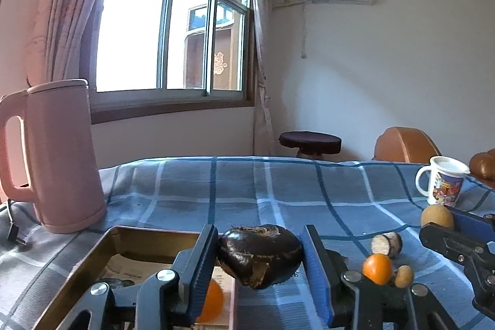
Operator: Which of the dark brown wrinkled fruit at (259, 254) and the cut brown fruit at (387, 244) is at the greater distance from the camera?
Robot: the cut brown fruit
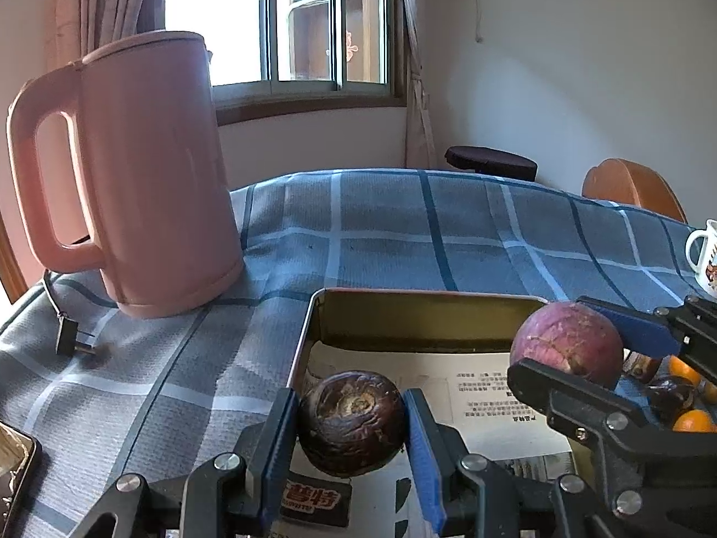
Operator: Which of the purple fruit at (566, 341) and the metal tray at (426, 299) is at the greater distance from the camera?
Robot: the metal tray
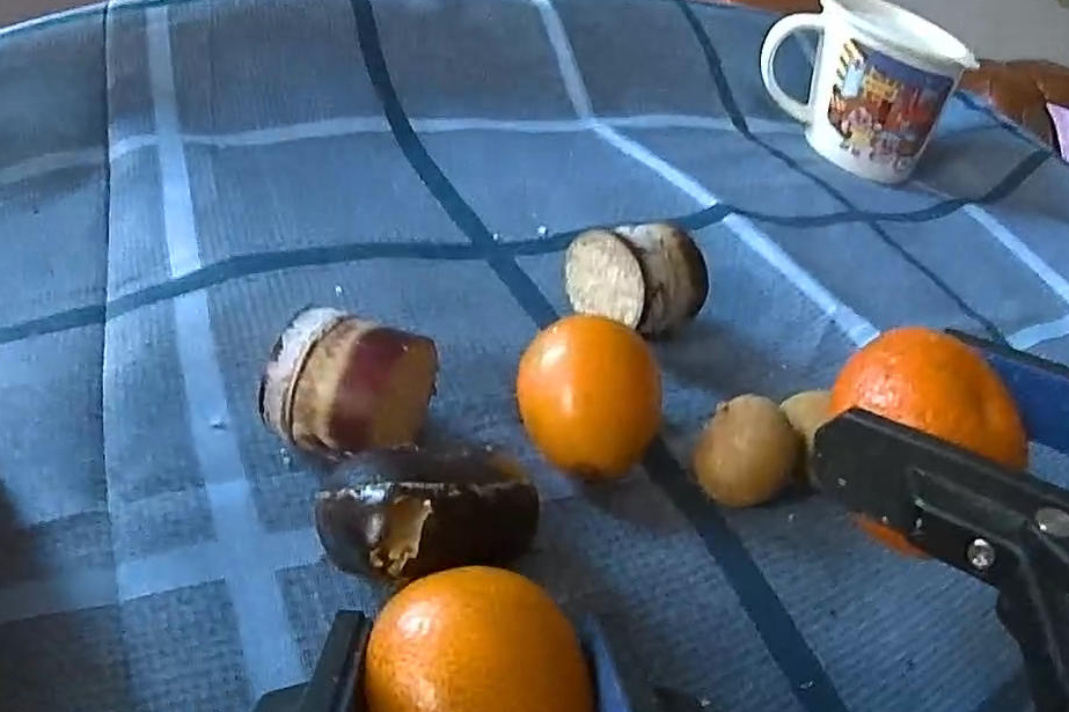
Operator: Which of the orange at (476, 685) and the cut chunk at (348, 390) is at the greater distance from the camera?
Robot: the cut chunk
